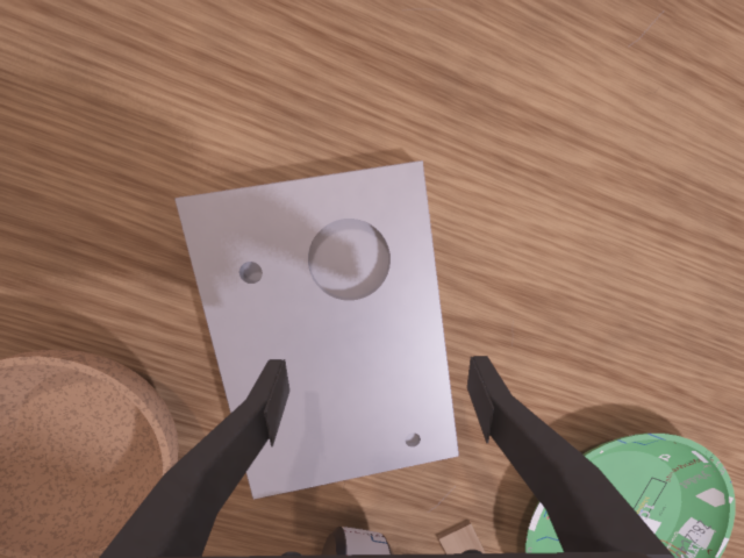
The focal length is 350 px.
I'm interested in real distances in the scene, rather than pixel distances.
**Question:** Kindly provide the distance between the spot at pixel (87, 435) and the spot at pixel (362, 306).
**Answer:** 17.1 centimetres

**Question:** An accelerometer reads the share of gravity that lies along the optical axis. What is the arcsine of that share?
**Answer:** 78°

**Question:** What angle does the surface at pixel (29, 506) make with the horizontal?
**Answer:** 55°

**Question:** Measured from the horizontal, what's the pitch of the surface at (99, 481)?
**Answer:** 2°

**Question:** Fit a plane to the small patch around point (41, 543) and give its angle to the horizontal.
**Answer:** 83°

